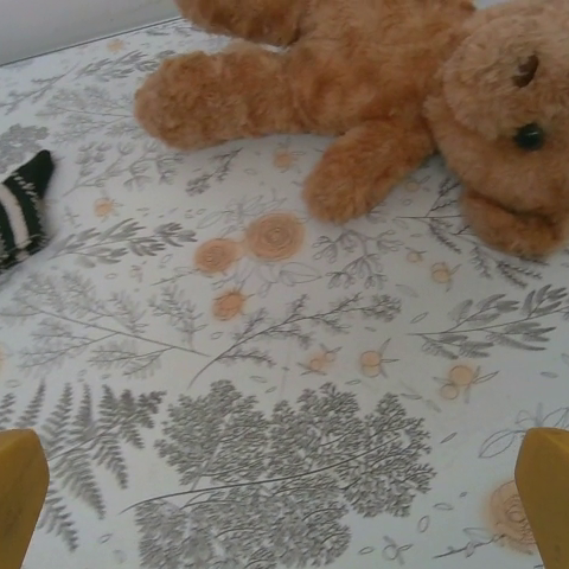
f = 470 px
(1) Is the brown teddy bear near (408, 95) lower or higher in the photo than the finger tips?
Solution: higher
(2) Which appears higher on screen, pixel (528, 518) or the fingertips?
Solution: the fingertips
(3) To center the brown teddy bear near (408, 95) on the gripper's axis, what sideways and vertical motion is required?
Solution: right: 7.5 centimeters, up: 5.1 centimeters
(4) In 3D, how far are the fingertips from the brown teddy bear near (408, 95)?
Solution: 24.0 centimeters
